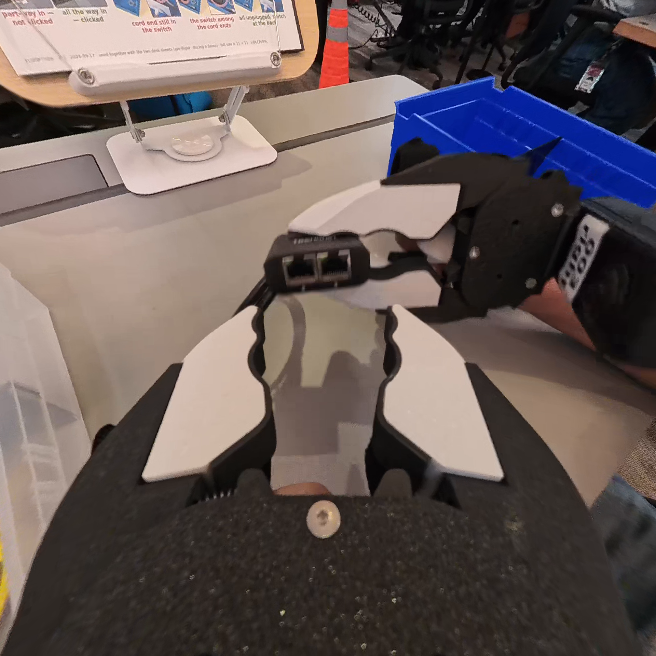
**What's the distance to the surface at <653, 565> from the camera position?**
It's about 267 millimeters away.

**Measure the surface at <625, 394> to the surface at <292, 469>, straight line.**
Roughly 341 millimeters.

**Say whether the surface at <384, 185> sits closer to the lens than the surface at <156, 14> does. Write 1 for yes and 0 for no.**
1

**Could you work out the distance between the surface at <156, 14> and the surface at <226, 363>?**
Estimated: 386 millimeters.

